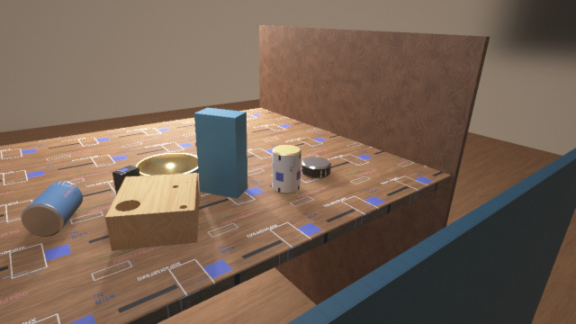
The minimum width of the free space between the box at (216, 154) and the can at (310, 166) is 18 cm.
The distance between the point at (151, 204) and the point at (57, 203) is 19 cm.
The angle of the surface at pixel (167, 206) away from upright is 90°.
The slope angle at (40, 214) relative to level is 90°.
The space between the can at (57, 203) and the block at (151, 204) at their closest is 9 cm.
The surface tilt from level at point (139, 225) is 90°.
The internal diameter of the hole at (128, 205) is 4 cm.
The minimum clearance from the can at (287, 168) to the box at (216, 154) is 6 cm.
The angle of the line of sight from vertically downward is 68°.
